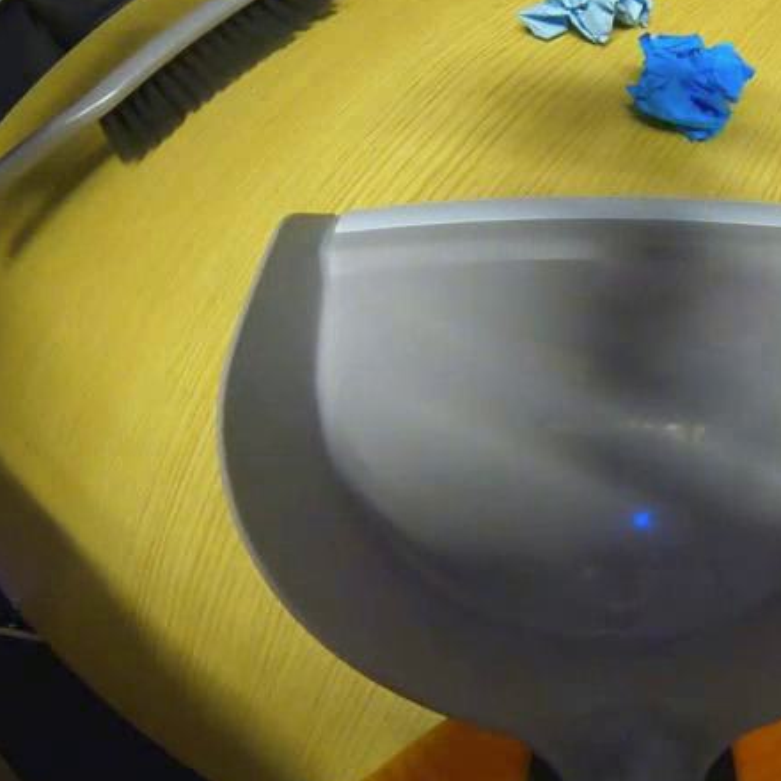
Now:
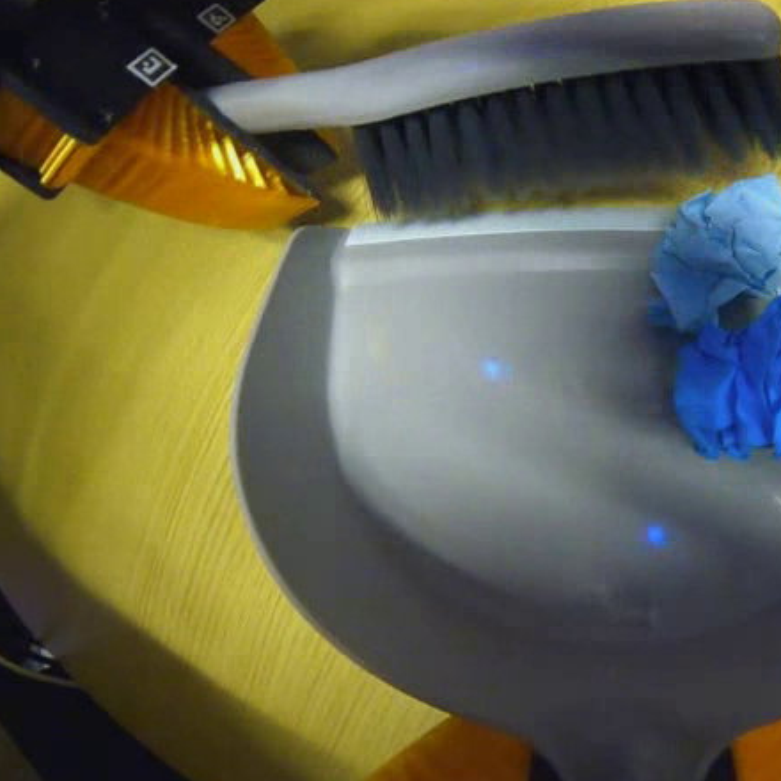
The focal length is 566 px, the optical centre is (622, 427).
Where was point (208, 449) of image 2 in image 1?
[209, 412]
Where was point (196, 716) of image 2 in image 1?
[187, 696]
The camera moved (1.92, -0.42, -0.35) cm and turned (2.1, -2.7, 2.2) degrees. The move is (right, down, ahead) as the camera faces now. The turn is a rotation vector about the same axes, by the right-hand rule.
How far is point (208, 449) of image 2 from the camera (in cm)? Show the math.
Same point in image 1: (209, 412)
Lens distortion: too large to triangulate
Estimated depth ≈ 19.2 cm
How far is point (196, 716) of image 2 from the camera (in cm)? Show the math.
Same point in image 1: (187, 696)
Lens distortion: too large to triangulate
Estimated depth ≈ 16.8 cm
